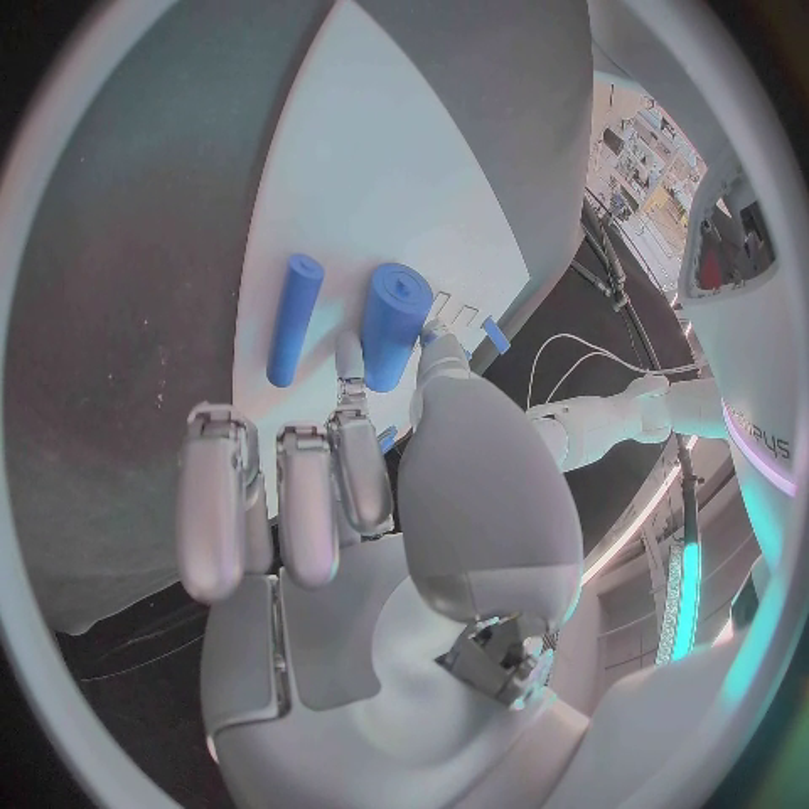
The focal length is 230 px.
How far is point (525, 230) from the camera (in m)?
0.187
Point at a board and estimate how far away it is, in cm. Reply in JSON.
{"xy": [388, 152], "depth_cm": 6.7}
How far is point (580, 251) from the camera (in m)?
0.542
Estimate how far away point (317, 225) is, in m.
0.073
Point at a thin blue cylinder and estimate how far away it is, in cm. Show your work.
Location: (294, 319)
Edges: (273, 385), (309, 257)
Size in pixels = √((309 − 273)² + (385 − 257)²) = 133 px
Physical size ≈ 4.9 cm
Distance = focal length × physical size / size in pixels = 230 × 4.9 / 133 = 8.5 cm
